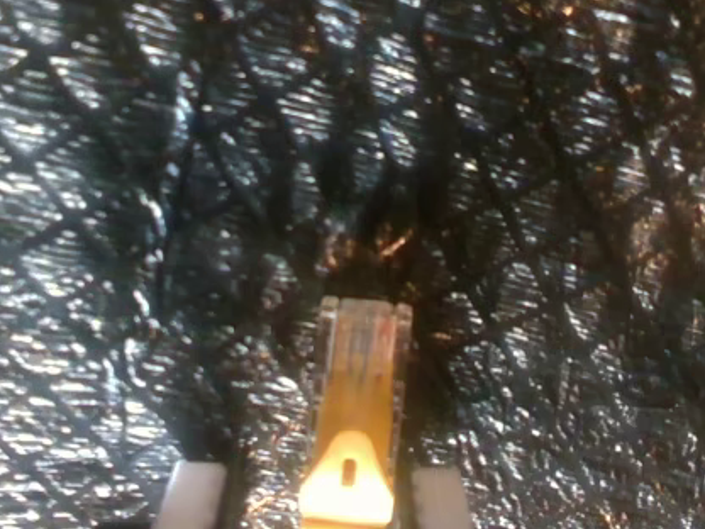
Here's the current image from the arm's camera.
Question: Distance of the spot at pixel (4, 114) relative to the black mat seen at (26, 200)? Round it.
Answer: 1cm.

Question: How much distance separates the camera from the spot at pixel (85, 404)? Round it.
Answer: 13cm.

Question: What's the depth to the black mat seen at (26, 200)? Round it.
Answer: 12cm.

